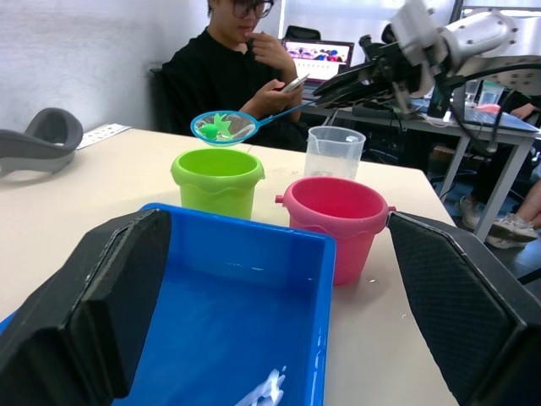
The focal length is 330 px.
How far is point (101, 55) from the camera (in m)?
0.759
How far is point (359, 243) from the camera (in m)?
0.313
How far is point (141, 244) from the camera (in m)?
0.071
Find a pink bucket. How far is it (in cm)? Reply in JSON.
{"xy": [339, 207], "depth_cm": 37.4}
